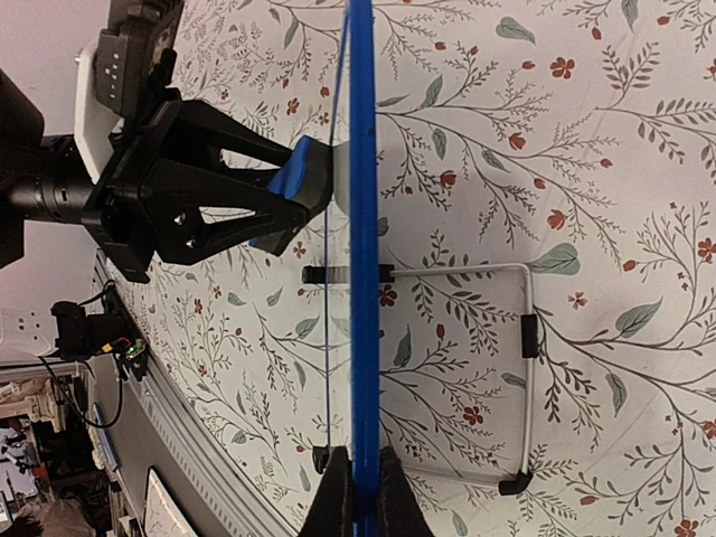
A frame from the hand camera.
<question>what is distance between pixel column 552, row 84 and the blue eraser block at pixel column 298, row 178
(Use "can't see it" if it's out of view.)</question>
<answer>Roughly 0.171 meters</answer>
